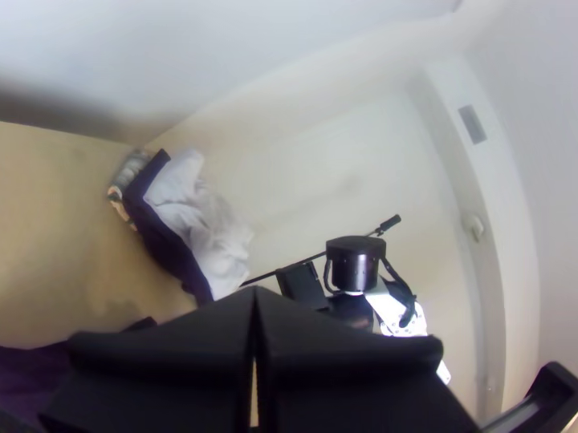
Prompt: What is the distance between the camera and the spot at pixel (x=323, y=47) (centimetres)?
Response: 82.3 cm

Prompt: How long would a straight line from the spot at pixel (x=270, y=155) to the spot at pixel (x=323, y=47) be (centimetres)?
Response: 99.9 cm

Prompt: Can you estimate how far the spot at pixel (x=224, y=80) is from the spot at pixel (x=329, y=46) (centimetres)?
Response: 38.7 cm

